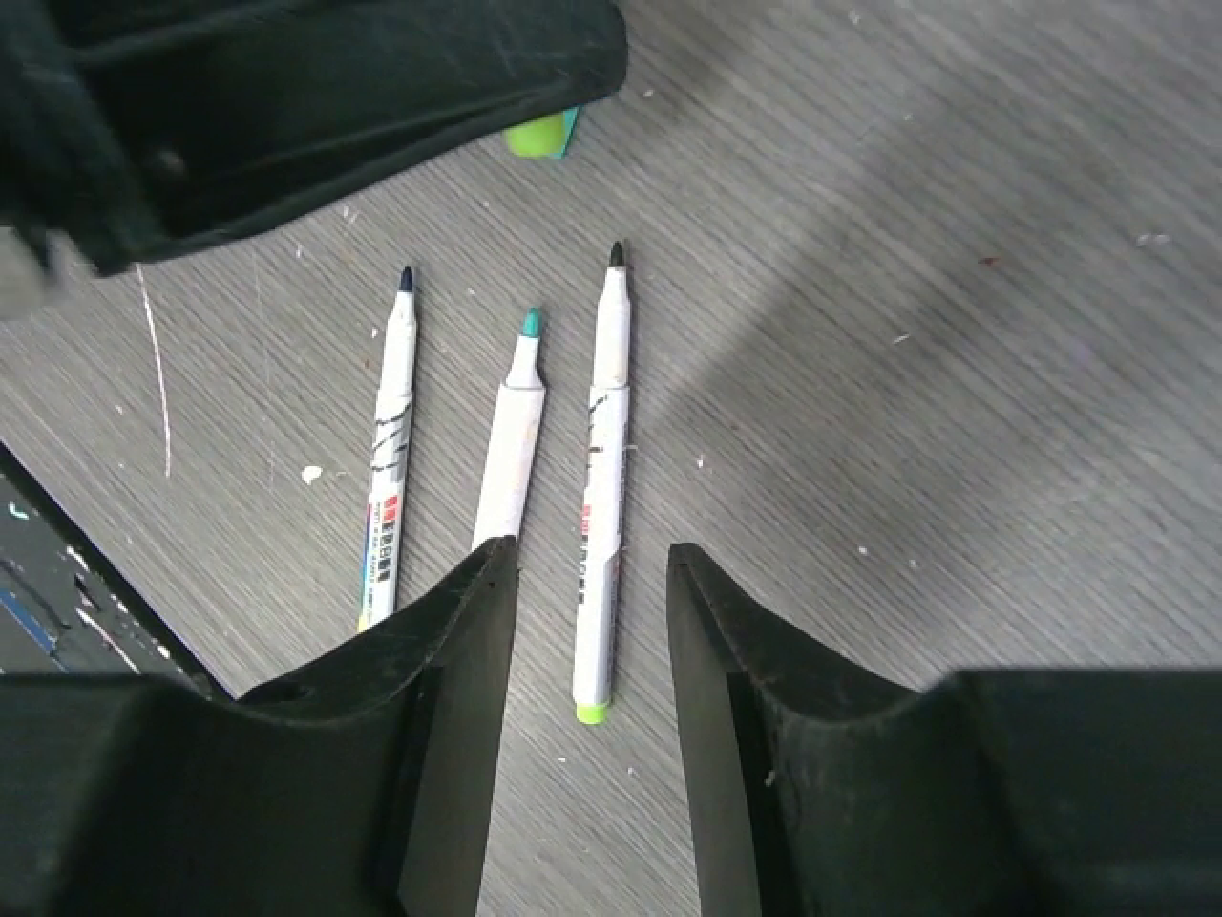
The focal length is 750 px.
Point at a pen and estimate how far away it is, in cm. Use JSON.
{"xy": [608, 390], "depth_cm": 19.0}
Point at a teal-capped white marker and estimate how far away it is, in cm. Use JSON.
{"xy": [520, 400], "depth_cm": 19.8}
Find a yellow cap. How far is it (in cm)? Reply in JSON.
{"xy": [592, 715], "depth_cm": 21.7}
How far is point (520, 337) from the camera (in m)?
0.194
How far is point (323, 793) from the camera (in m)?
0.052
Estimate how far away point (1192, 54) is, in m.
0.133
